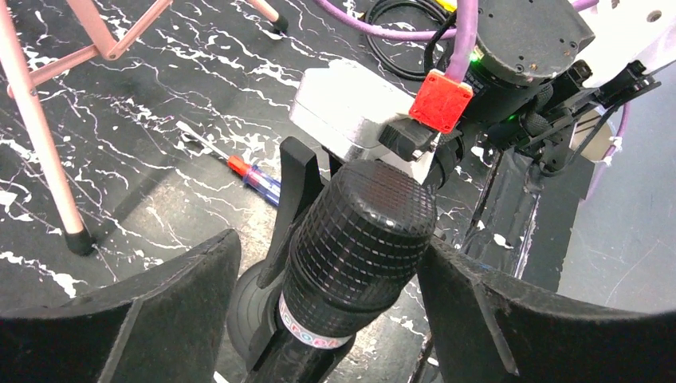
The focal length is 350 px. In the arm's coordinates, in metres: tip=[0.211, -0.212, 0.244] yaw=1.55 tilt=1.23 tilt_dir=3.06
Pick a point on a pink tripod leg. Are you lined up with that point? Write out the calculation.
Pink tripod leg: pixel (78, 238)
Where the gripper would land if lowered vertically: (326, 235)
Offset right in the picture ~ -0.200 m
Offset up in the picture ~ 0.035 m
Picture right, in the arm's axes = (cos(yaw), sin(yaw)) = (cos(1.55), sin(1.55)) = (0.021, 1.000)
Picture up, in the arm's axes = (-sin(yaw), cos(yaw)) = (-1.000, 0.021)
Move = offset right * picture right + offset up * picture up = -0.200 * (0.021, 1.000) + 0.035 * (-1.000, 0.021) = (-0.039, -0.199) m
New position = tip + move = (0.211, -0.212) + (-0.039, -0.199) = (0.172, -0.411) m
Length of the move = sqrt((-0.039)**2 + (-0.199)**2) = 0.203 m
Lined up (within 0.02 m)? 0.203 >= 0.02, so no
